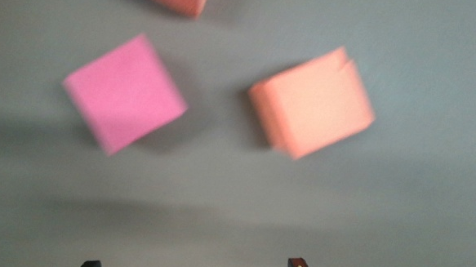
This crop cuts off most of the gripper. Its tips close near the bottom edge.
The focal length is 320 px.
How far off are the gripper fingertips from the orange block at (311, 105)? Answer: About 13.6 centimetres.
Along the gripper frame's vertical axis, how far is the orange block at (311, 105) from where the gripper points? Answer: Up: 8.2 centimetres.
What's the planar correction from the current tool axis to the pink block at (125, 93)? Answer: Left: 5.1 centimetres / up: 9.1 centimetres.
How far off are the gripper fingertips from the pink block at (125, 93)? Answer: About 12.1 centimetres.
